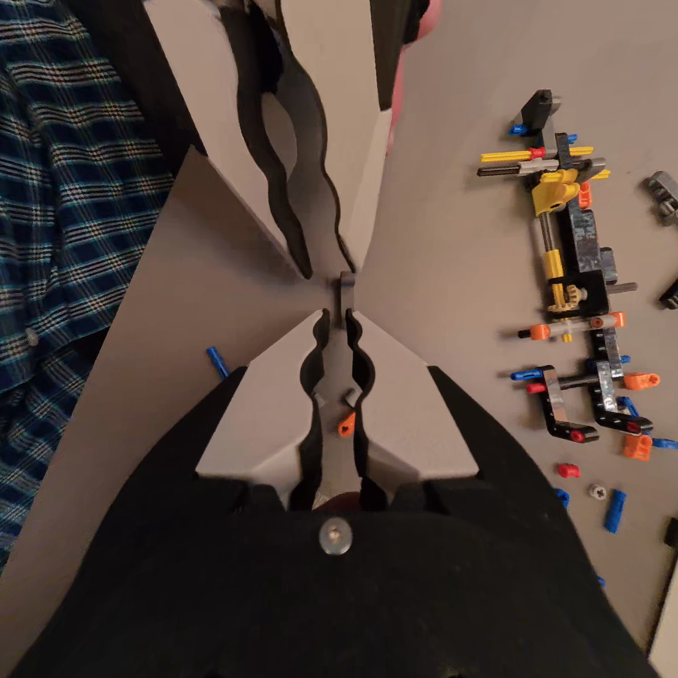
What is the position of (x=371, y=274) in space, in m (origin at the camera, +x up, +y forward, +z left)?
(0.038, 0.171, -0.020)

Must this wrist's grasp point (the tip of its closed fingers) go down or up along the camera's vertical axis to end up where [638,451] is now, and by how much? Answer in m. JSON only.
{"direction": "down", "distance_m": 0.080}

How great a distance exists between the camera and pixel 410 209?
174 mm

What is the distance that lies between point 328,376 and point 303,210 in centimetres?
10.1

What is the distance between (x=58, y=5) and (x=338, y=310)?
0.226 m

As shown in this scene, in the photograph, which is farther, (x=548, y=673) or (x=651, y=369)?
(x=651, y=369)

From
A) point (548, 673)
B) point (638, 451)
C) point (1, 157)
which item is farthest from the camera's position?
point (638, 451)

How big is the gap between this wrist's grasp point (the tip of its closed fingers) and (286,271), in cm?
4.4

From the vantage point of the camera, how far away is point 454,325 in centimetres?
17.1

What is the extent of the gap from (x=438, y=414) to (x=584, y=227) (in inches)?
6.71

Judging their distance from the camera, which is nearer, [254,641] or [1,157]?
[254,641]

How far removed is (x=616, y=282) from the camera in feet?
0.573

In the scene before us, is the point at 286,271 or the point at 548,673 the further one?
the point at 286,271

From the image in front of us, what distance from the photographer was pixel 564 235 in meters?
0.172

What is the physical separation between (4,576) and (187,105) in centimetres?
25.3

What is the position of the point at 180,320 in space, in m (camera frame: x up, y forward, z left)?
(0.011, 0.166, 0.092)

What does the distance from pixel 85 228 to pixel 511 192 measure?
26.0cm

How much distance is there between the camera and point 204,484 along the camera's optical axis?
0.061 meters

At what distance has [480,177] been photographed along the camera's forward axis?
0.176 metres

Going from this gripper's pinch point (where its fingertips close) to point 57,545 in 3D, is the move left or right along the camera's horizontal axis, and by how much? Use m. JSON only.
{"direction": "left", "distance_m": 0.155}

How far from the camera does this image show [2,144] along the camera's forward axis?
137 millimetres

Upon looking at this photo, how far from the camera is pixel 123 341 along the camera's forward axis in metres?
0.164

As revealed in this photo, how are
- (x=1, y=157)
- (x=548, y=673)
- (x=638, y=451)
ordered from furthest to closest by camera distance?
(x=638, y=451)
(x=1, y=157)
(x=548, y=673)

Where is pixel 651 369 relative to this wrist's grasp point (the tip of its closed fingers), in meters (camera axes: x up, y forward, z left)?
(-0.033, 0.020, -0.189)

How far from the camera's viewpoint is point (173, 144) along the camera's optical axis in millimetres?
188

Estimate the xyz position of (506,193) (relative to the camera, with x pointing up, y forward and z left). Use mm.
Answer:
(90, 176, -104)

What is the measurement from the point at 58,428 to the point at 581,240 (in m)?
0.350
